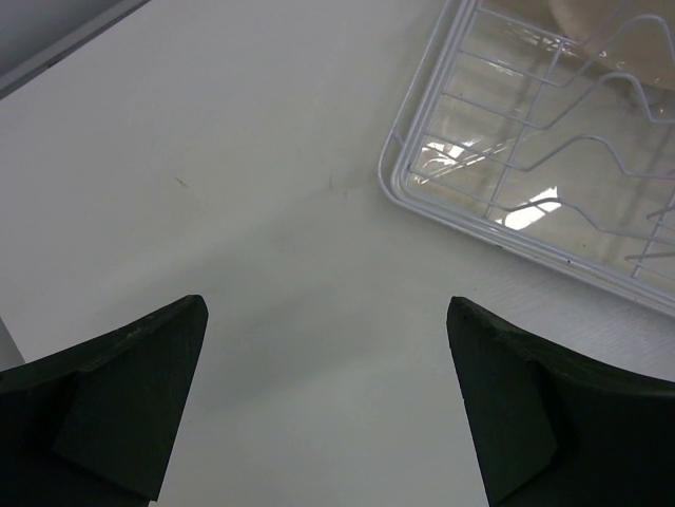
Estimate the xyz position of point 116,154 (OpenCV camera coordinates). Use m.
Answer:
(-0.204, -0.095, 0.373)

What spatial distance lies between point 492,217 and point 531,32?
14.0 centimetres

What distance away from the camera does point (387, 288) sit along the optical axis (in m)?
0.354

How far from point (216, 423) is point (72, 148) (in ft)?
0.945

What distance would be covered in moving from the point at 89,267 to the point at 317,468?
0.284m

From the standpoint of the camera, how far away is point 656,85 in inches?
11.49

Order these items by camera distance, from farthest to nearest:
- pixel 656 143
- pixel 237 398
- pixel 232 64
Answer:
pixel 237 398 → pixel 232 64 → pixel 656 143

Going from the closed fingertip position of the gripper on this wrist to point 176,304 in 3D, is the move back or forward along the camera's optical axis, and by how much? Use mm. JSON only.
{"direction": "back", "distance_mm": 18}

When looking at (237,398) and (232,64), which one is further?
(237,398)

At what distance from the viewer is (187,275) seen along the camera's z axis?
37.4 cm

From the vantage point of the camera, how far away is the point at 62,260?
0.389 meters

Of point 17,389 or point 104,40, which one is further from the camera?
point 104,40

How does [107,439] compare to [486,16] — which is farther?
[486,16]

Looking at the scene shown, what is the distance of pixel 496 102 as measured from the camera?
31.3 centimetres

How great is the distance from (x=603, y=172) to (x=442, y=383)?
0.694 ft

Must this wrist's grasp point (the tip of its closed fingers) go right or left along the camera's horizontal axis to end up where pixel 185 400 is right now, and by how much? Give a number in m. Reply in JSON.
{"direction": "left", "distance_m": 0.044}

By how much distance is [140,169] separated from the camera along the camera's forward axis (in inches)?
14.61

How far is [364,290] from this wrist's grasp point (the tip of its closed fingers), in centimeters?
20.9

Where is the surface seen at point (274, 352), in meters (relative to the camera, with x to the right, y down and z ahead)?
(-0.059, 0.084, 0.371)

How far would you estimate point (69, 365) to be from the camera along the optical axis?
8.4cm

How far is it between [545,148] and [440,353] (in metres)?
0.184

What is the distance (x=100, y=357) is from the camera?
0.089m

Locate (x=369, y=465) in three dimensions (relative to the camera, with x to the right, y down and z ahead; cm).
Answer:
(2.7, 18.6, 37.0)

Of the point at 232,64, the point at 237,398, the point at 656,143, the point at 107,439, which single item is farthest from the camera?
the point at 237,398

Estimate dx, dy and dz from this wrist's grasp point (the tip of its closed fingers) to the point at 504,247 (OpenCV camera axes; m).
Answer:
(0.131, -0.025, 0.164)

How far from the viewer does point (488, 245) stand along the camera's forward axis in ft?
1.118

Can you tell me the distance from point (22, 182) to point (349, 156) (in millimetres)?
312
